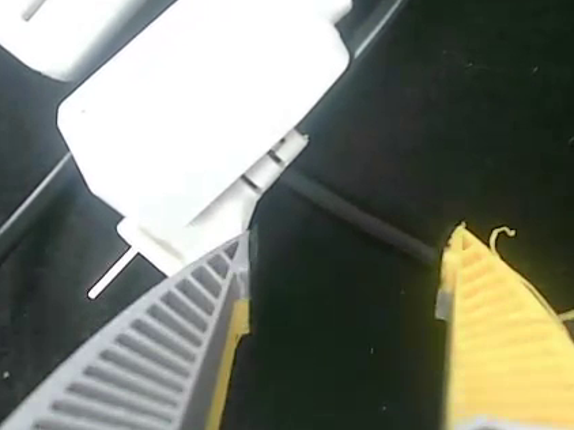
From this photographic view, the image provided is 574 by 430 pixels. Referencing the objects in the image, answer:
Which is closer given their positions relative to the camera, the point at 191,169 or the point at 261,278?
the point at 191,169

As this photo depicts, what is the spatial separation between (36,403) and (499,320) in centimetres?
6.8

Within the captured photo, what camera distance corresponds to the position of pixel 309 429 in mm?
141

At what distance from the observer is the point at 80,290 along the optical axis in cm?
13.3

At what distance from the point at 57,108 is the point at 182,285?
0.155 ft

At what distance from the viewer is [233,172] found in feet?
0.365

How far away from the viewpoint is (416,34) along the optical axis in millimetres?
129

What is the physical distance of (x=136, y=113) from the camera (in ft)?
0.354

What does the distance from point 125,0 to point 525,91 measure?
0.279ft

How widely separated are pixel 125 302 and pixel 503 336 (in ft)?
0.253

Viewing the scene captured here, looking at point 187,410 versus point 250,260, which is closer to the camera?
point 187,410

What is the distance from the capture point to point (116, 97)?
0.108 meters

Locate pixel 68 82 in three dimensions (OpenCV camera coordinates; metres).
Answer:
(-0.043, -0.026, 0.122)

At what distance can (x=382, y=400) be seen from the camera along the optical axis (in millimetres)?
140

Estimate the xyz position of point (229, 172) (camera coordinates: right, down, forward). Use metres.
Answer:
(-0.010, -0.008, 0.111)

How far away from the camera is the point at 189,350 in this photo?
97 mm

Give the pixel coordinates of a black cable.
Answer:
(369, 222)

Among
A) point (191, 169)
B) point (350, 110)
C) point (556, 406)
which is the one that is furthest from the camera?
point (350, 110)

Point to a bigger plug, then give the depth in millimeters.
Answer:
(206, 98), 108 millimeters
